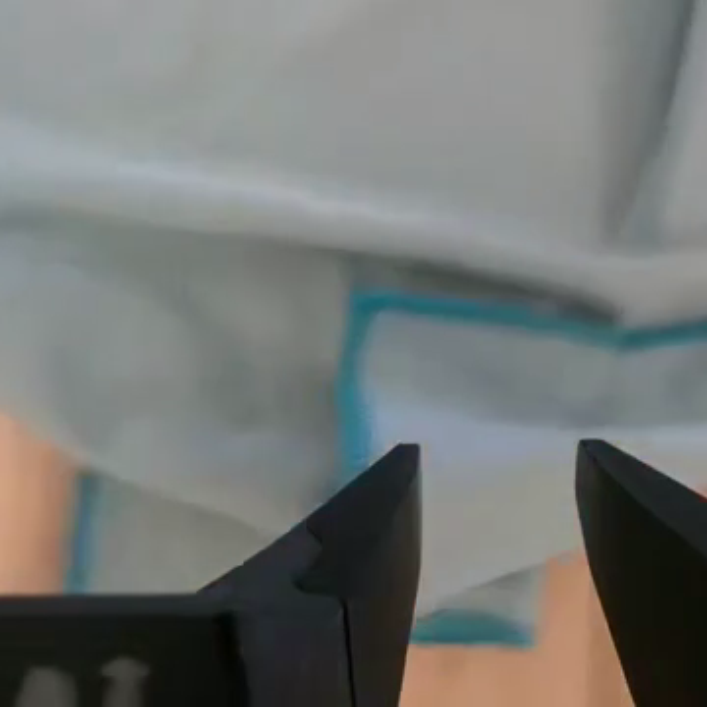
How far from the camera would you say the towel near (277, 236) is? Answer in a sentence. Answer: The depth of the towel is 17.9 cm.
What's the end-effector-frame vertical offset between the gripper's line and the towel? Answer in a sentence. Answer: In the eye-in-hand camera, the up/down gap between the gripper's aim and the towel is 2.7 cm up.
The towel, left or right of the fingertips, and how much? Answer in a sentence. Answer: The left/right gap between the gripper fingers and the towel measures 5.5 cm left.
